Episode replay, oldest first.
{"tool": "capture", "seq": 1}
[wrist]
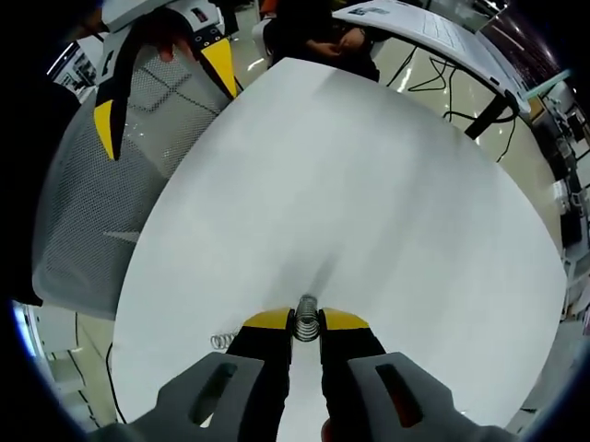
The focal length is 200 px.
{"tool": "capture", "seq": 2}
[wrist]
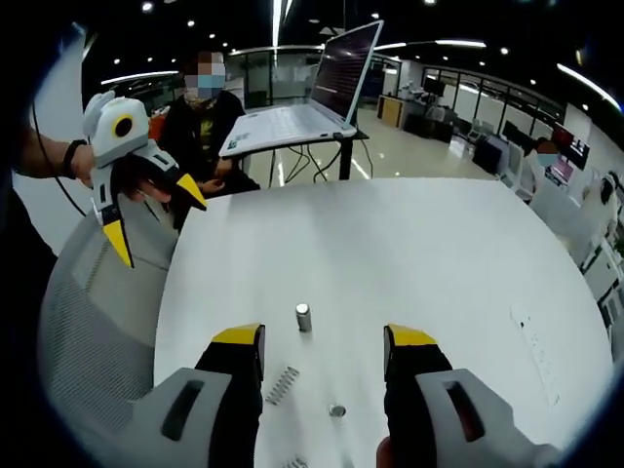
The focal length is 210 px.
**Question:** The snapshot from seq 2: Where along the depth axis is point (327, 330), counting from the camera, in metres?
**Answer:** about 0.241 meters

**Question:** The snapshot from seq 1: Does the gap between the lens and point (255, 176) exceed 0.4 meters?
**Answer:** nope

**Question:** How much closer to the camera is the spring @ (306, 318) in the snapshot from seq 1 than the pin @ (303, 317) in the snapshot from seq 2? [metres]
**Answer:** 0.096 meters

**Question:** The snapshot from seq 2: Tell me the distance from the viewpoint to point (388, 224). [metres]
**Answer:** about 0.393 meters

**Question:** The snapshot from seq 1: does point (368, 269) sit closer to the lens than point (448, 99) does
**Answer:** yep

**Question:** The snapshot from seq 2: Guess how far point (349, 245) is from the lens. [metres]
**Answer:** about 0.350 meters

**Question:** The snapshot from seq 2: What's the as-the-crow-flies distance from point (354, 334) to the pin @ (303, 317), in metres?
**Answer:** about 0.077 meters

